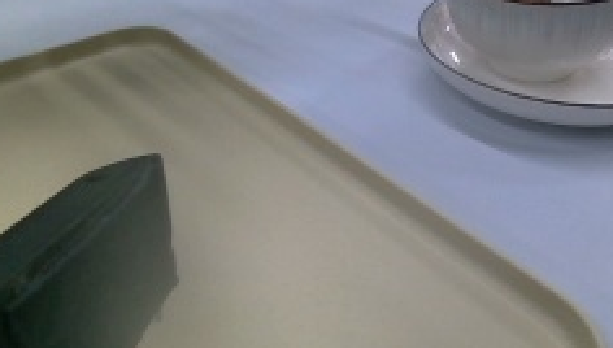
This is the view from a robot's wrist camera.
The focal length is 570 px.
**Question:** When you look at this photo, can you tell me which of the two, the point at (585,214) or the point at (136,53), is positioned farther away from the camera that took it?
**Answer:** point at (136,53)

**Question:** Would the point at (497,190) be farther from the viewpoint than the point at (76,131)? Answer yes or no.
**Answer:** no

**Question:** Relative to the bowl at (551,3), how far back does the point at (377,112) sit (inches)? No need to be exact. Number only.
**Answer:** 3

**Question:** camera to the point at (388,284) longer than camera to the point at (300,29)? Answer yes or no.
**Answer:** no

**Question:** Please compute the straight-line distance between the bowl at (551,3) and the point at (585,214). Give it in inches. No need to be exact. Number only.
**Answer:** 4

